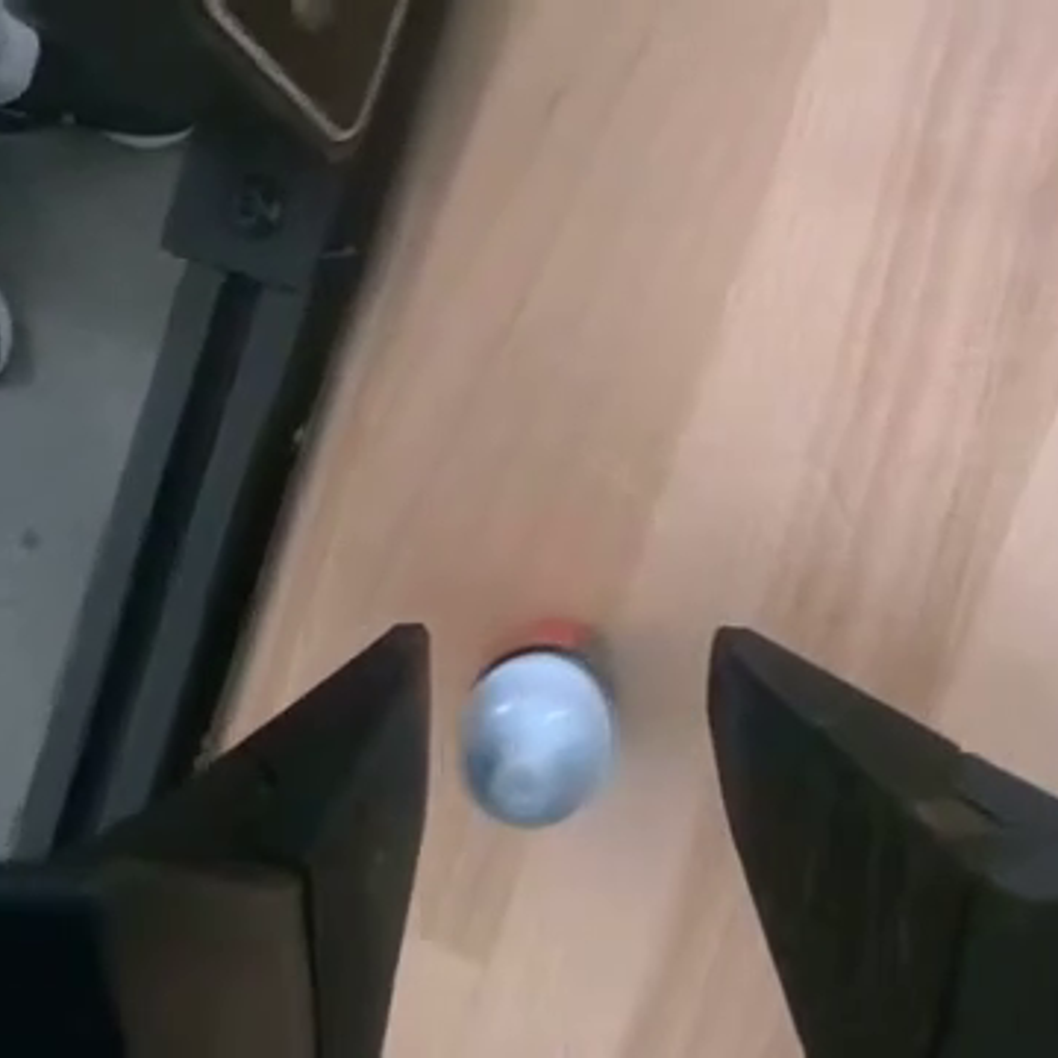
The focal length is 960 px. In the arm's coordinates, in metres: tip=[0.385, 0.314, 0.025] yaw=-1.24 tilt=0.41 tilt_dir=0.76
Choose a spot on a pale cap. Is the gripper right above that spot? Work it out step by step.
Pale cap: at (536, 733)
Going straight down, the gripper lands at: (583, 693)
Offset right in the picture ≈ -0.005 m
Offset up in the picture ≈ -0.003 m
Picture right, in the arm's axes = (cos(yaw), sin(yaw)) = (cos(-1.24), sin(-1.24)) = (0.325, -0.946)
Picture up, in the arm's axes = (-sin(yaw), cos(yaw)) = (0.946, 0.325)
Move = offset right × picture right + offset up × picture up = -0.005 × (0.325, -0.946) + (-0.003) × (0.946, 0.325) = (-0.004, 0.004) m
Target = tip + move = (0.385, 0.314) + (-0.004, 0.004) = (0.381, 0.318) m
Distance to move = √((-0.004)² + 0.004²) = 0.006 m
Lined up (within 0.02 m)? 0.006 < 0.02, so yes
